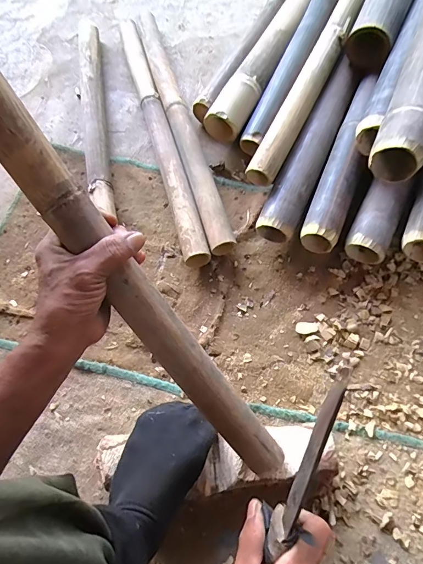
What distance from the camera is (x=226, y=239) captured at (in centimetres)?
62.4

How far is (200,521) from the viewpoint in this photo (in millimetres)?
515

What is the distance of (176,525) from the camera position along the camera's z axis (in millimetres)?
512

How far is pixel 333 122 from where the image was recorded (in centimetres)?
67.5

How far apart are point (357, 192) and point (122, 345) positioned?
1.572ft

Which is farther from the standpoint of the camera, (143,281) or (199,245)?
(199,245)

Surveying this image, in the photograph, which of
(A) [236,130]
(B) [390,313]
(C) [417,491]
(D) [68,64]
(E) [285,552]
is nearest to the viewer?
(E) [285,552]

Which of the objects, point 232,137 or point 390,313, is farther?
point 232,137

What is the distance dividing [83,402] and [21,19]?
99.1cm

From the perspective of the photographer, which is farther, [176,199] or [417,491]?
[176,199]

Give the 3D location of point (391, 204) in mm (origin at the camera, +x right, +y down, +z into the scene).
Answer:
(297, -128, 597)

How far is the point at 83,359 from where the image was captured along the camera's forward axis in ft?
1.98

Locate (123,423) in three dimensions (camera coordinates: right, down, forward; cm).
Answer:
(-13.9, 22.2, 57.2)

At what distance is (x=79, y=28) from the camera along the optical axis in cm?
87.0

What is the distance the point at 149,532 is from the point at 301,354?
32.6 cm

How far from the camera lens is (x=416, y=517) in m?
0.49

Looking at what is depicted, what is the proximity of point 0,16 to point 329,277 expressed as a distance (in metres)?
1.07

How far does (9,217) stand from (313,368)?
639mm

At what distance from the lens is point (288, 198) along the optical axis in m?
0.60

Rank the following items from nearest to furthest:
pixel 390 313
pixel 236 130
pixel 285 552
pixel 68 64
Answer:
pixel 285 552 < pixel 390 313 < pixel 236 130 < pixel 68 64

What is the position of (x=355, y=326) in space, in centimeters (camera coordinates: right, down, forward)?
(23.5, 7.3, 59.4)

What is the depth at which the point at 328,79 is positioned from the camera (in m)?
0.69

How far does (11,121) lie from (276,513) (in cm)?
41.2
